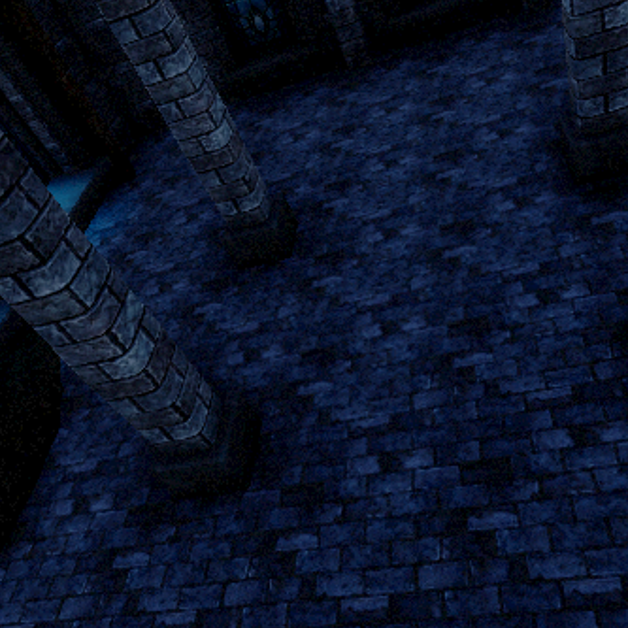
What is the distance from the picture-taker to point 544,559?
387cm

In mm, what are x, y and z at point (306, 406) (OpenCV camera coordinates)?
(-52, 857, 5588)

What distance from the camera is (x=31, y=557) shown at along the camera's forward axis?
5.59m

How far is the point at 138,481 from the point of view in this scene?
5729mm

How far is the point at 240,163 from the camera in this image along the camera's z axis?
664 centimetres

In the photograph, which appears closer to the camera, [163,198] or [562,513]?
[562,513]

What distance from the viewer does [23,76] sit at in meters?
8.99

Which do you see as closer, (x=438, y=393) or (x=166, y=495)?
(x=438, y=393)

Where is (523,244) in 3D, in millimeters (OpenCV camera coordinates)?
(2137, -705, 5985)

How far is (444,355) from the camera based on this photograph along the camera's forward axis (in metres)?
5.38

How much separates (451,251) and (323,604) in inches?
145

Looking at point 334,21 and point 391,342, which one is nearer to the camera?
point 391,342

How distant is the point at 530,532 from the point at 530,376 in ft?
4.40

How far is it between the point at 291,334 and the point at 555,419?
2.84m

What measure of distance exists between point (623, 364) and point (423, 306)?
6.36ft

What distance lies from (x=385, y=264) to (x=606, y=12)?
3.09 m

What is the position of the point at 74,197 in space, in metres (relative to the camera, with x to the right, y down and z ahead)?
(-3.57, -1.76, 9.41)

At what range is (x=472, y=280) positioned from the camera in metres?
5.91

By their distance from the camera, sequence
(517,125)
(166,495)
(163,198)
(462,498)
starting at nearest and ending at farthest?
1. (462,498)
2. (166,495)
3. (517,125)
4. (163,198)

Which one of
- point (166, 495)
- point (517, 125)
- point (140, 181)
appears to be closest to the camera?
point (166, 495)

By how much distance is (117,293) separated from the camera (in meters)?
4.20

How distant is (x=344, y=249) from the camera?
23.1ft

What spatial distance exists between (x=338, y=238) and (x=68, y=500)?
398cm
